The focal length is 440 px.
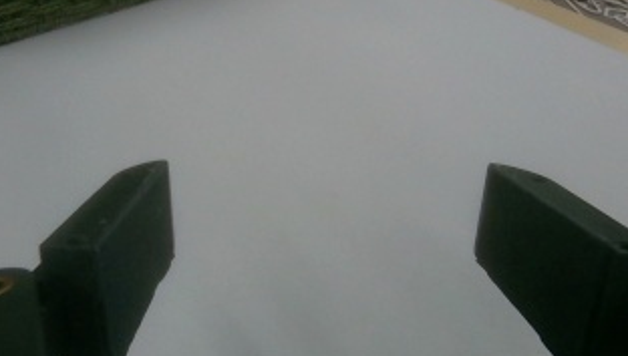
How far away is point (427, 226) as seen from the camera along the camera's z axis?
239 millimetres

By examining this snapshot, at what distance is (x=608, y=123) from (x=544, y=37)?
11.6cm

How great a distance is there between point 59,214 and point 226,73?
5.96 inches

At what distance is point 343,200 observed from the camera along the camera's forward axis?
245mm

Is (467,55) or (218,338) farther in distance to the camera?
(467,55)

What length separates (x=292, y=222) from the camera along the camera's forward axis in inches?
9.14

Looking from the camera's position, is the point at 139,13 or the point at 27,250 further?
the point at 139,13

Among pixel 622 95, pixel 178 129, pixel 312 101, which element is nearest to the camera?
pixel 178 129

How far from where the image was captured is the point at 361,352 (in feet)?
0.624

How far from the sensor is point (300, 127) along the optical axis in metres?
0.282

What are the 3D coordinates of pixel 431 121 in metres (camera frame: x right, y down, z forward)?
(0.078, -0.038, 0.297)

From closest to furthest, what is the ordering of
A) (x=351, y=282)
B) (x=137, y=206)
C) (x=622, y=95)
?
(x=137, y=206) → (x=351, y=282) → (x=622, y=95)

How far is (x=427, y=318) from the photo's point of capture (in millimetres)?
203

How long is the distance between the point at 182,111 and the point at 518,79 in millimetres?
252

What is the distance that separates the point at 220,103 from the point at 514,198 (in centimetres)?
23.2

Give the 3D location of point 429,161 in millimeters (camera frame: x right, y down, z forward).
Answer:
(70, -10, 272)

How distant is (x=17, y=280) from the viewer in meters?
0.062

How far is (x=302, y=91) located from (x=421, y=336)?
18.0 cm

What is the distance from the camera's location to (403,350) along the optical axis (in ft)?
0.631

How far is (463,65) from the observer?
0.348 meters

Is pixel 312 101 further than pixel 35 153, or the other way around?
pixel 312 101

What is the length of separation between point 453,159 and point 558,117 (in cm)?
9.7

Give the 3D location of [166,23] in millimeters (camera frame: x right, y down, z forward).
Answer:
(-125, -131, 356)
